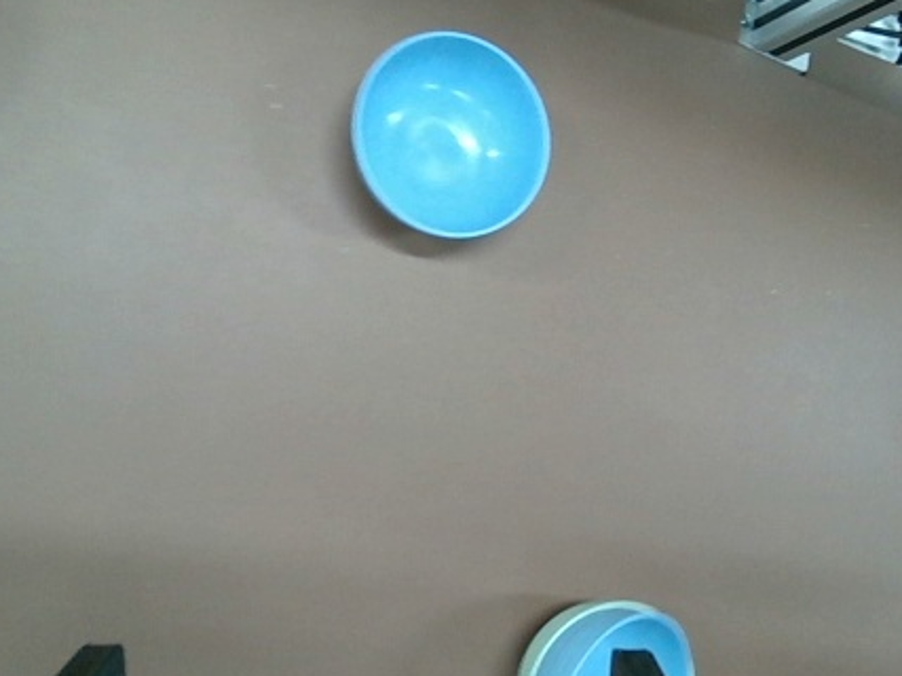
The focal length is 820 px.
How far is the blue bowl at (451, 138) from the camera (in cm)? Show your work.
True size ≈ 13.7 cm
Edges: (452, 32), (452, 237)
Apparent size = 237 - 32 = 205 px
Depth = focal length · true size / apparent size = 820 · 13.7 / 205 = 54.8 cm
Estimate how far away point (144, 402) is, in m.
0.524
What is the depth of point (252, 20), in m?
0.547
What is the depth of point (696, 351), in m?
0.659
